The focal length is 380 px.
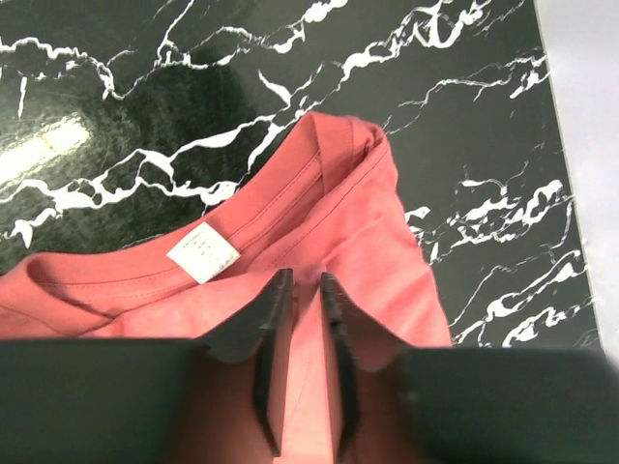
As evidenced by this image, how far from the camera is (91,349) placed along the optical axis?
34 millimetres

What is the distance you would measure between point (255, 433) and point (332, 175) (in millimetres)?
165

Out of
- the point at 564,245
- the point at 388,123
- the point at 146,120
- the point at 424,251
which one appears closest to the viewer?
the point at 146,120

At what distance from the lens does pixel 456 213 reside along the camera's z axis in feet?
0.88

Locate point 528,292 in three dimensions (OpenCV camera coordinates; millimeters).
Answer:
(182, 48, 313)

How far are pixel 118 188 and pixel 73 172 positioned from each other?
2.1 centimetres

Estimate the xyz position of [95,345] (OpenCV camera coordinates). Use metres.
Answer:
(-0.020, 0.010, 0.034)

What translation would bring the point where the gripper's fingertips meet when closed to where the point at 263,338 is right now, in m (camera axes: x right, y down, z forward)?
(-0.008, 0.003, -0.068)

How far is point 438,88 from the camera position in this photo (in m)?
0.24

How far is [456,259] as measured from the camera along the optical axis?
0.28 meters

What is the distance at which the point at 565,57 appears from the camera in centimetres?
25.4

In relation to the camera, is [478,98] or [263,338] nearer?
[263,338]

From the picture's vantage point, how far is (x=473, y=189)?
0.878 feet

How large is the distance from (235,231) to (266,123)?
6.2cm

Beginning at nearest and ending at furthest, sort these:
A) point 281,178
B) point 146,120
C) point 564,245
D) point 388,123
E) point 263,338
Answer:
point 263,338
point 146,120
point 281,178
point 388,123
point 564,245

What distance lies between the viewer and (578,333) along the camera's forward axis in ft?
1.15

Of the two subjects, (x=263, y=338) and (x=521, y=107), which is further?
(x=521, y=107)

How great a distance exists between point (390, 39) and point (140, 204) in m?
0.17

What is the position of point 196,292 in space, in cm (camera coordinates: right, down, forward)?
(-6.1, 3.0, 20.1)

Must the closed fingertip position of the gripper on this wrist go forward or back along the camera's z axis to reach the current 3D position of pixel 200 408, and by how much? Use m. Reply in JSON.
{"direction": "back", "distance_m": 0.110}

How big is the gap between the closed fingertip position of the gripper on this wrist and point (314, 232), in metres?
0.06

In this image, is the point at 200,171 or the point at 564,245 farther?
the point at 564,245

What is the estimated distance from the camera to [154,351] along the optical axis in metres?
0.03

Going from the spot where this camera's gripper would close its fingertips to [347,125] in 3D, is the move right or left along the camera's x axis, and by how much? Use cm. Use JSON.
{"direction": "right", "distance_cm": 2.2}

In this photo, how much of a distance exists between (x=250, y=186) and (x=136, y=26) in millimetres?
93

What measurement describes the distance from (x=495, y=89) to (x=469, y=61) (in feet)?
0.10

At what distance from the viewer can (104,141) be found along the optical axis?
18.3 centimetres
